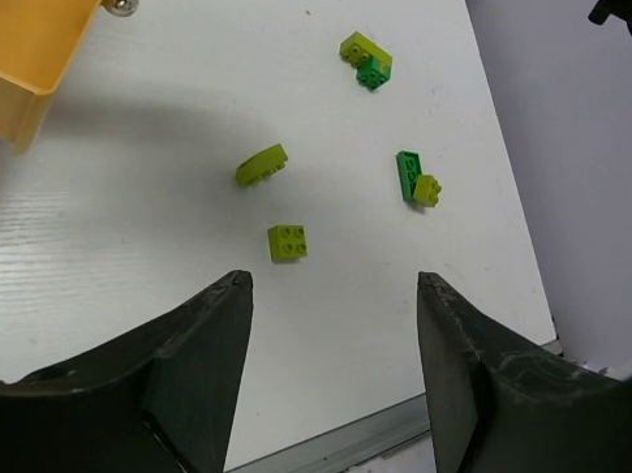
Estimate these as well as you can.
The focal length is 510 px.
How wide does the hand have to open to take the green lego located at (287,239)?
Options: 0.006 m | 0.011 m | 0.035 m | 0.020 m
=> 0.035 m
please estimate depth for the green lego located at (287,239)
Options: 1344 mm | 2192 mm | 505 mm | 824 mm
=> 505 mm
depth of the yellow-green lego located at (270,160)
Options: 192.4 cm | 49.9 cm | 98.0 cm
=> 49.9 cm
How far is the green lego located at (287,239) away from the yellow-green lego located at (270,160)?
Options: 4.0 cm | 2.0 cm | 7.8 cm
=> 7.8 cm
